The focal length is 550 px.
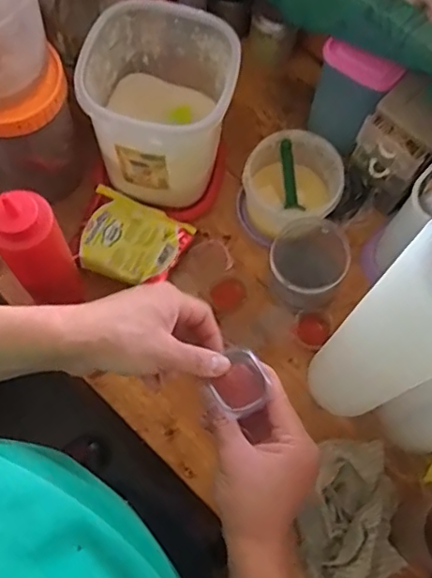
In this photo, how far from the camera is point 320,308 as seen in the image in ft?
2.26

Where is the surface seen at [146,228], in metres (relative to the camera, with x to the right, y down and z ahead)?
(-0.088, -0.077, 0.703)

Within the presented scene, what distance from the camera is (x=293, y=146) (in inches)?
27.45

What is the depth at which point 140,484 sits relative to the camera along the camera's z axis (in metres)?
0.78

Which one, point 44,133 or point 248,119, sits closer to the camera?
point 44,133

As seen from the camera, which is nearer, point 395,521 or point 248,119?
point 395,521

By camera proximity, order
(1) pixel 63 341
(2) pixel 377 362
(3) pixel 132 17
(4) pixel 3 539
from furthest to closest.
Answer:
(3) pixel 132 17, (2) pixel 377 362, (1) pixel 63 341, (4) pixel 3 539

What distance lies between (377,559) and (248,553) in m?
0.27

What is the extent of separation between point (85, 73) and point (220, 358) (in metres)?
0.36

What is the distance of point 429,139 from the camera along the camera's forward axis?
0.64 m

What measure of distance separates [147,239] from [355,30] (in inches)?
13.44

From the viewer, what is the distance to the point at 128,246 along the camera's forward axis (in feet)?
2.29

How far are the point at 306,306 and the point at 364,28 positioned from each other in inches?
12.63

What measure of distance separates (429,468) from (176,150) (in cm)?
46.9

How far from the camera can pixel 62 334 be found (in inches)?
14.62

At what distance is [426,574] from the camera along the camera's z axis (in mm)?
578

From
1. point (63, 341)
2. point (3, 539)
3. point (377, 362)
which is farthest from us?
point (377, 362)

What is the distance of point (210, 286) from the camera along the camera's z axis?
0.70m

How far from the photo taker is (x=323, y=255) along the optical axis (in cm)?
72.6

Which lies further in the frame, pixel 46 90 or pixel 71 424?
pixel 71 424

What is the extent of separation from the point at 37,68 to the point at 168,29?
6.88 inches

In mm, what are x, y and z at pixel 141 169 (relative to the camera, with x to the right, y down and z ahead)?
(-88, -141, 655)

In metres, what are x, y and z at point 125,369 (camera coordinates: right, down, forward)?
(-0.065, 0.057, 0.388)
